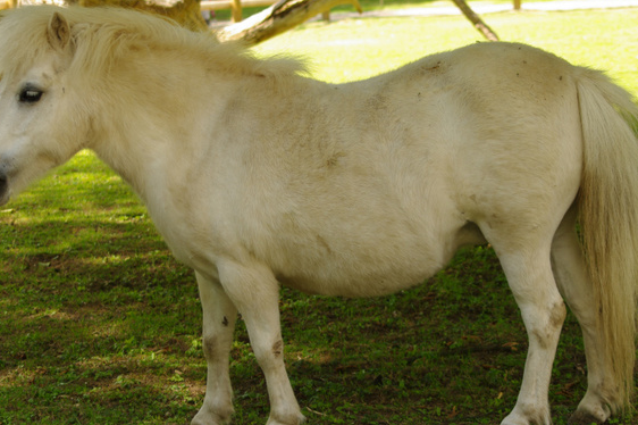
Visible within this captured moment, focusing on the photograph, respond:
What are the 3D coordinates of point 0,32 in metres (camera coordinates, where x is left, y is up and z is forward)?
(1.43, 0.81, 4.07)

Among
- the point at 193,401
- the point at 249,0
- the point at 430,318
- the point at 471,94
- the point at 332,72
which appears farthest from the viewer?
the point at 249,0

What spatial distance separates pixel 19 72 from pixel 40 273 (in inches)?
121

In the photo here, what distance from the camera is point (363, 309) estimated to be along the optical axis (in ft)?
20.1

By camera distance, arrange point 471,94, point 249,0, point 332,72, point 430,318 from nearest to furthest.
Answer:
point 471,94, point 430,318, point 332,72, point 249,0

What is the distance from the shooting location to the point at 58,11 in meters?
4.05

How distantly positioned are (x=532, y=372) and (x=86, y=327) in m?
2.96

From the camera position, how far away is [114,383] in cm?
504

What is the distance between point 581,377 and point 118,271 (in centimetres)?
353

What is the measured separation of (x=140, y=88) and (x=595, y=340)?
2433 mm

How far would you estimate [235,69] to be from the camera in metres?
4.38

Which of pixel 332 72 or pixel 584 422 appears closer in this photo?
pixel 584 422

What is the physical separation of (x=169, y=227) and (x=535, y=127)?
1.67 meters

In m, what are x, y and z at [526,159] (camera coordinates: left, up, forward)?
(-0.89, 0.23, 3.97)

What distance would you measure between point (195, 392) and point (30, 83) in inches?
73.9

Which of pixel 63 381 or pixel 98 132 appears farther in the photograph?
pixel 63 381

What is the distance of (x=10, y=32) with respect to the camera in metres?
4.04

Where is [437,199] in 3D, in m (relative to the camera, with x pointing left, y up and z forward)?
(-0.52, 0.06, 4.03)

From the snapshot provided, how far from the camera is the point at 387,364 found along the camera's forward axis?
17.1 feet

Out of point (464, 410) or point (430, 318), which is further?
point (430, 318)

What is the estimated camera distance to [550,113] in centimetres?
404

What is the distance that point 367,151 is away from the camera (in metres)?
4.10

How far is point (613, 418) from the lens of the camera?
14.1 feet
